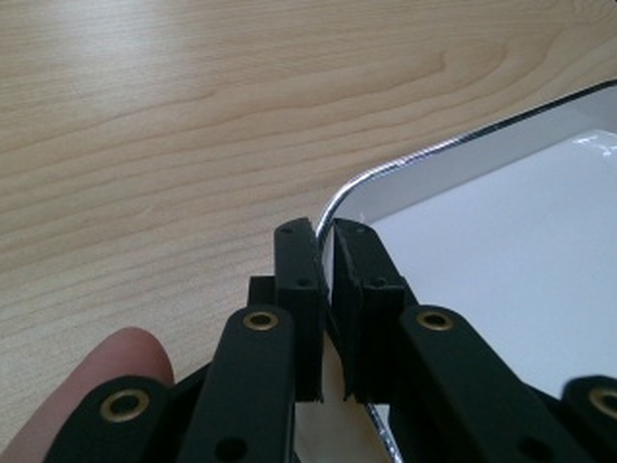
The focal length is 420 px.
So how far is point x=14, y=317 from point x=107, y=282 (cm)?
2.6 centimeters.
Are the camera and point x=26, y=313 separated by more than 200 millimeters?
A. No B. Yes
A.
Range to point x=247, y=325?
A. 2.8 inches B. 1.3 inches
A.
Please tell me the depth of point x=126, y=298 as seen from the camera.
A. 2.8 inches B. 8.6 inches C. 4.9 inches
C.
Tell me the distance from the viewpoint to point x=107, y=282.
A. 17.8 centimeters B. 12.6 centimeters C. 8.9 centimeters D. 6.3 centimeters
B.
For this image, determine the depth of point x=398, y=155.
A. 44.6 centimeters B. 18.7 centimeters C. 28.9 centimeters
B.
